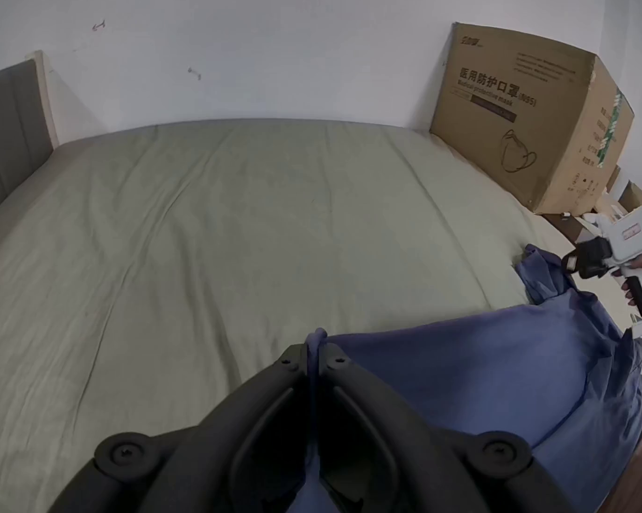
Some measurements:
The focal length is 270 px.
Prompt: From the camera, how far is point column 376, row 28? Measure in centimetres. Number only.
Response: 66.8

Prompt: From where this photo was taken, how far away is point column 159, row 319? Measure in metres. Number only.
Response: 0.250

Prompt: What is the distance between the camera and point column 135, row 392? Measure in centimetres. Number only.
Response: 18.9

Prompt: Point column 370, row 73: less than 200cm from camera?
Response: Yes.

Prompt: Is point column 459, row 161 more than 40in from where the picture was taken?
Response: No.

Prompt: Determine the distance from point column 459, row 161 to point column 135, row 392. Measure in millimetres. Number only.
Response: 954

